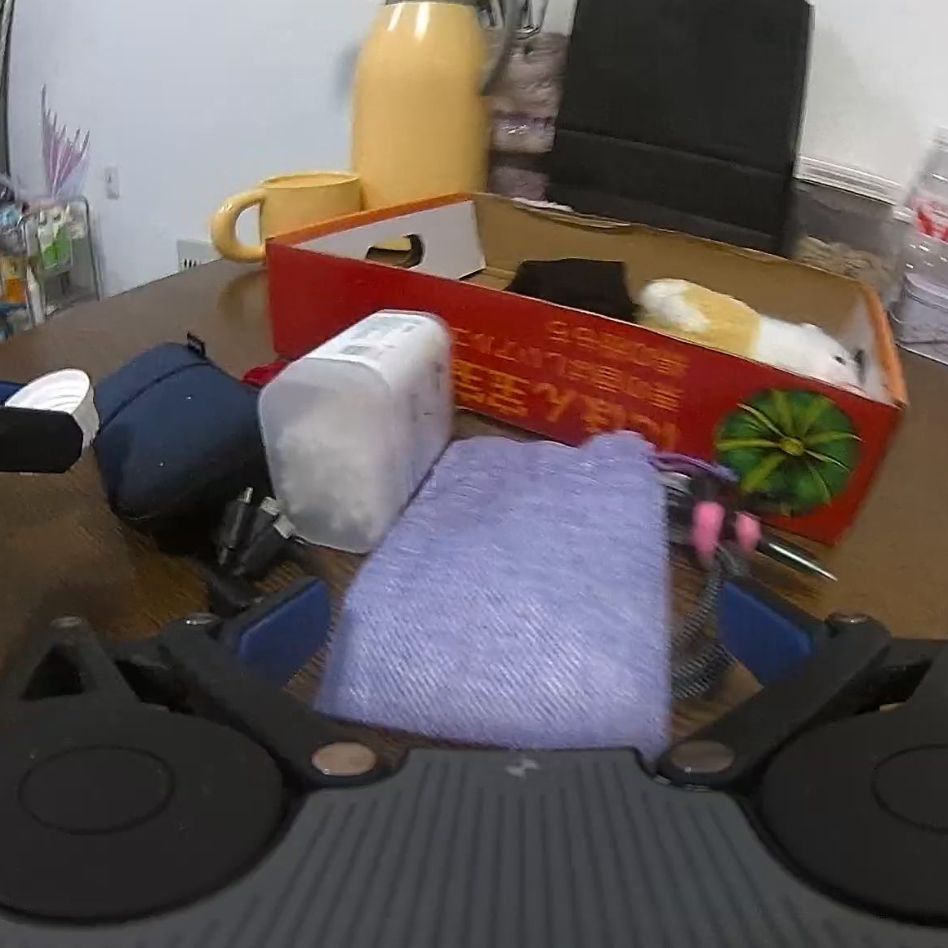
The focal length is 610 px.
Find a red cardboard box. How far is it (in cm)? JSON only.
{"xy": [609, 369], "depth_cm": 24.6}
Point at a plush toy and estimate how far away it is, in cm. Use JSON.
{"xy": [723, 316], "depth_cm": 28.5}
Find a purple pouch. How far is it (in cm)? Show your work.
Position in the image: (518, 581)
Opposite edges: (354, 578), (672, 596)
Span in pixels = √((672 - 354)² + (596 - 578)²) = 319 px
True span ≈ 9.8 cm
Distance from the camera = focal length × true span / span in pixels = 610 × 9.8 / 319 = 18.7 cm
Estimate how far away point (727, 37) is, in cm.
47.5
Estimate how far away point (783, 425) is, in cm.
22.2
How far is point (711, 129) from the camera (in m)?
0.523
